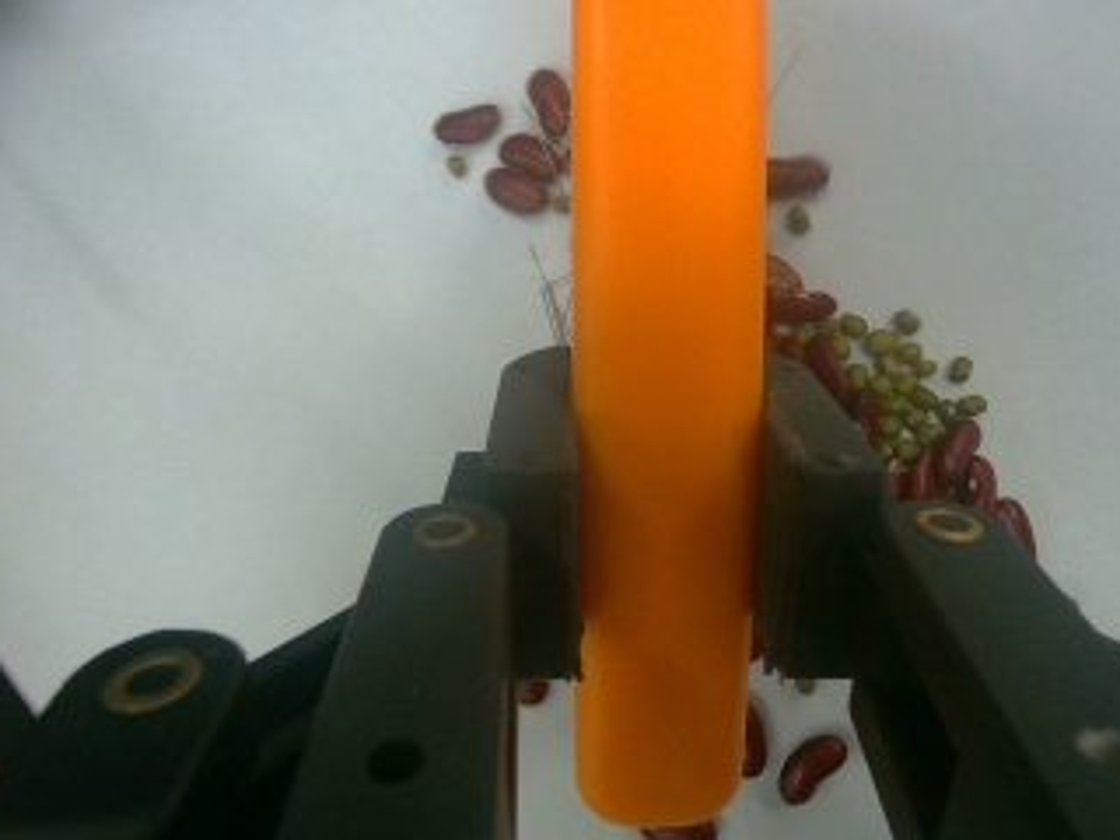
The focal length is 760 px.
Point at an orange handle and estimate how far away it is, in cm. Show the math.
Location: (670, 54)
Endpoints: (575, 412), (761, 412)
Apparent span = 761 - 575 = 186 px
Real span ~ 1.9 cm
Distance = focal length * real span / apparent span = 760 * 1.9 / 186 = 7.8 cm
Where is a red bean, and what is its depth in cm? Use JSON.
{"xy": [820, 757], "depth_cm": 15.1}
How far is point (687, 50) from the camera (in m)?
0.07
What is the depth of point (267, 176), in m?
0.19
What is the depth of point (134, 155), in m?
0.21
